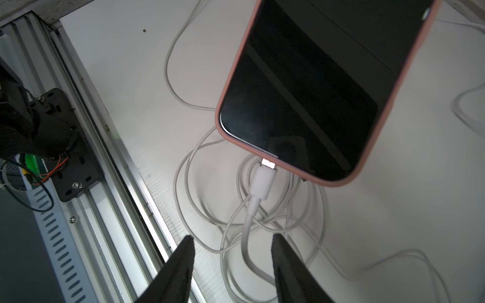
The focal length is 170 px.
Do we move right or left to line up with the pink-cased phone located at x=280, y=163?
right
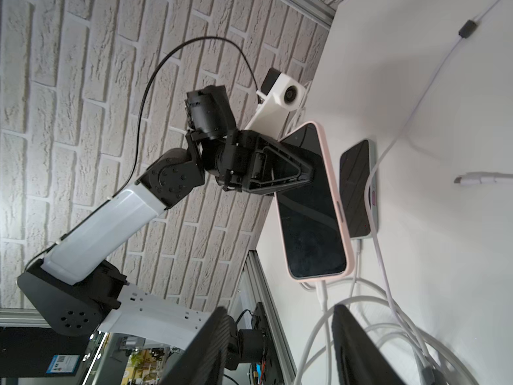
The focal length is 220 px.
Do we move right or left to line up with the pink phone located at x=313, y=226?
right
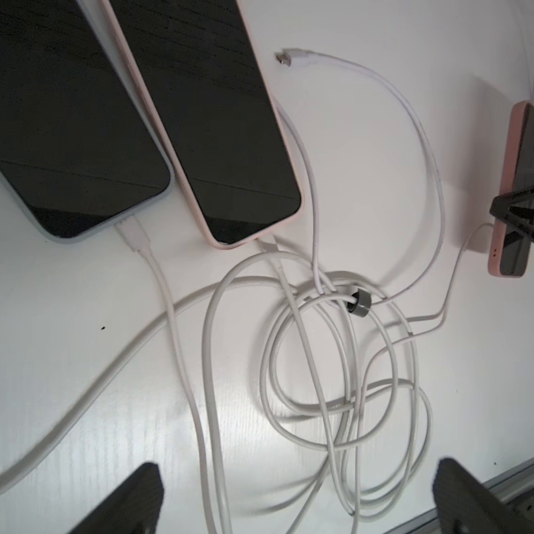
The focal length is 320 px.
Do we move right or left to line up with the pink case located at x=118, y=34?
left
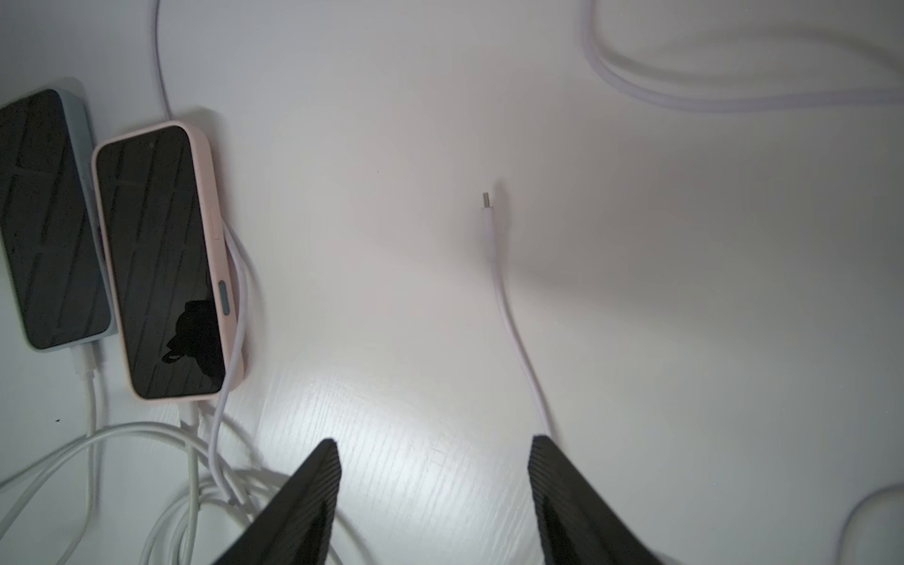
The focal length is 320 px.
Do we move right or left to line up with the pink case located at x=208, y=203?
left
